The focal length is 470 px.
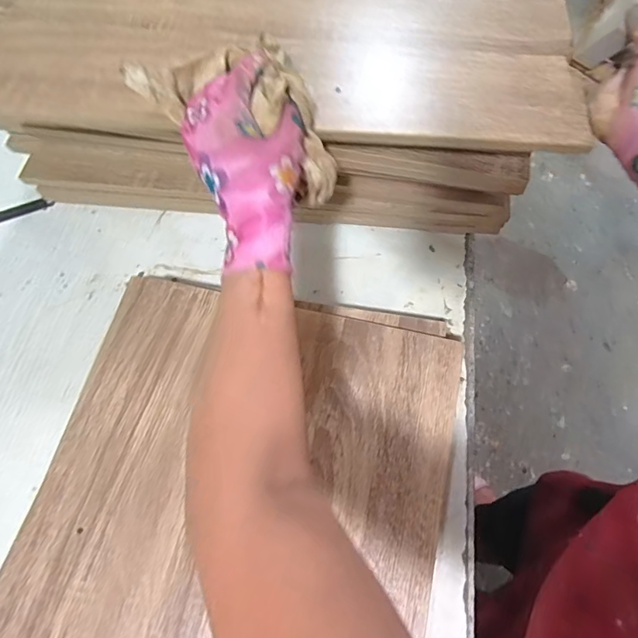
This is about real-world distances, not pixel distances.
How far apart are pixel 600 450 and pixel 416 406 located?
3.660 feet

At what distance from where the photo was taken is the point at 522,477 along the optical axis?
1258mm

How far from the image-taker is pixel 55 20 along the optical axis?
0.47 m

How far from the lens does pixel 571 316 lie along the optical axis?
4.621 feet

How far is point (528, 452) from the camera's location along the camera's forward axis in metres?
1.28

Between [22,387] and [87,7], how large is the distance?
396 mm

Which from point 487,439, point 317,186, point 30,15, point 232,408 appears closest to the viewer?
point 232,408

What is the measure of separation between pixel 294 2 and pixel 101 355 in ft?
1.34

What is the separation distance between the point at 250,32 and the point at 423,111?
0.20 meters

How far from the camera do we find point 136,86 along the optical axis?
0.40m

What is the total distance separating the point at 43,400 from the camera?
0.55 meters

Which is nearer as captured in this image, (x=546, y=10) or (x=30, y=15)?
(x=546, y=10)

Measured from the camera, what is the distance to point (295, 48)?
442mm

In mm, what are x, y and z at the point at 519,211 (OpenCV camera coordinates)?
(702, -374, 1495)

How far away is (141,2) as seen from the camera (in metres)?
0.48

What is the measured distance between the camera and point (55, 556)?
448 millimetres

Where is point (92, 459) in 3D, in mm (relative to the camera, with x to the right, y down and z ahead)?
(-194, 121, 468)

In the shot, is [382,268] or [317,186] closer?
[317,186]

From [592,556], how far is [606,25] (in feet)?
1.35

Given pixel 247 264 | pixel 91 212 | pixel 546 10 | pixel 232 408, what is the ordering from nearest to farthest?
pixel 232 408, pixel 247 264, pixel 546 10, pixel 91 212

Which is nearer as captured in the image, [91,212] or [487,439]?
[91,212]

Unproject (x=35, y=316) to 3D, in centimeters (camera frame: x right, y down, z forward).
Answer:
(-31.1, -0.7, 58.7)

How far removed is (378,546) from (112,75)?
481 mm
